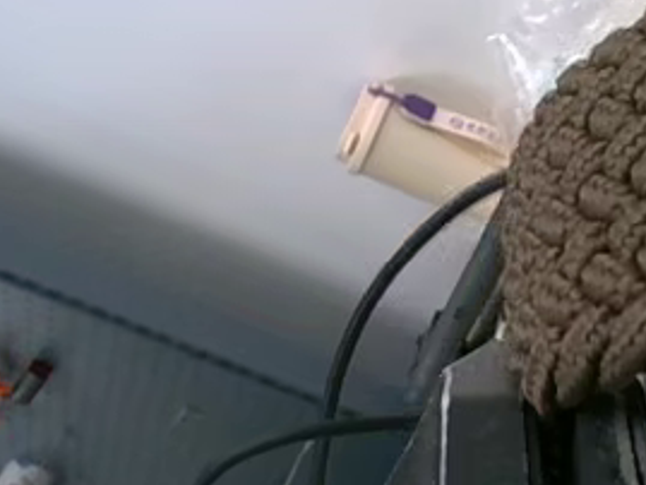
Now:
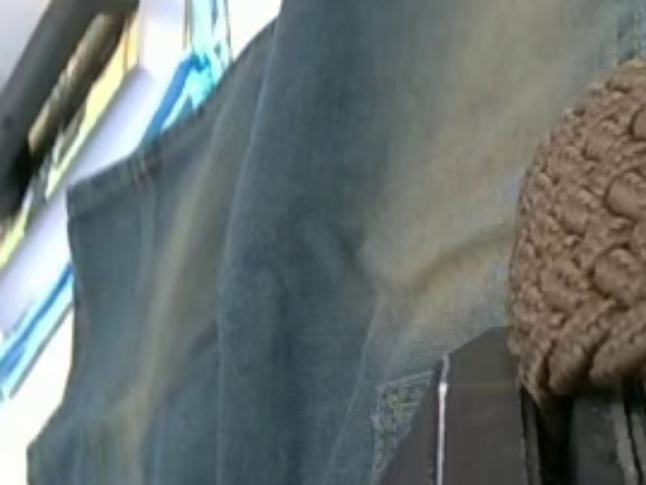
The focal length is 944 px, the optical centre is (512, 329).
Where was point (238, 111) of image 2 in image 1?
out of view
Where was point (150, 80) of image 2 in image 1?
hidden
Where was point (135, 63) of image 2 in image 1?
hidden
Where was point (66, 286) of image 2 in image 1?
hidden
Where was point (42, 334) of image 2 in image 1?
out of view
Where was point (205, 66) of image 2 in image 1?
out of view
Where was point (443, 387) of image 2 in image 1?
on the gripper
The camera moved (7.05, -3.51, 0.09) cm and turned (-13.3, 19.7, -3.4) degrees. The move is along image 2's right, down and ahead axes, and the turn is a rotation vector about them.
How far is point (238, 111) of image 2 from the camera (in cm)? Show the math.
Same point in image 1: out of view, so can't triangulate
Estimated depth ~ 44.0 cm
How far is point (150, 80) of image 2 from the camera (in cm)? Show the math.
Same point in image 1: hidden, so can't triangulate
Estimated depth ~ 55.0 cm
